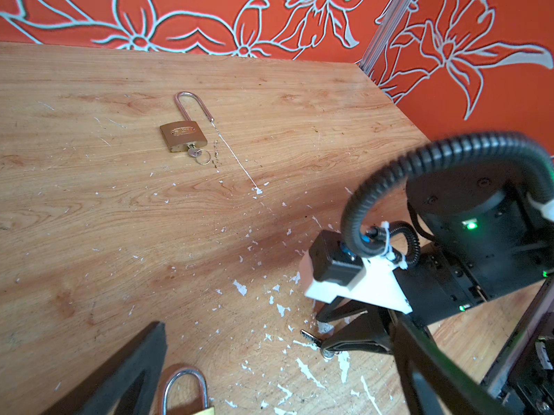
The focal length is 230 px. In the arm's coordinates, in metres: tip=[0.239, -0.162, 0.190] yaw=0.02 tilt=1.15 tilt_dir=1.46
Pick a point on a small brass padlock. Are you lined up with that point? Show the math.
Small brass padlock: at (183, 134)
Spot straight below the gripper: (222, 370)
Offset right in the image ≈ -0.099 m
Offset up in the image ≈ 0.277 m
Image right, in the arm's axes = (cos(yaw), sin(yaw)) = (cos(0.02), sin(0.02)) = (1.000, 0.020)
Image up, in the arm's axes = (-sin(yaw), cos(yaw)) = (-0.020, 1.000)
Move = offset right × image right + offset up × image up = -0.099 × (1.000, 0.020) + 0.277 × (-0.020, 1.000) = (-0.105, 0.275) m
Goal = tip + move = (0.239, -0.162) + (-0.105, 0.275) = (0.134, 0.113) m
Distance to move = √((-0.105)² + 0.275²) = 0.294 m
Lined up (within 0.02 m)? 0.294 ≥ 0.02, so no
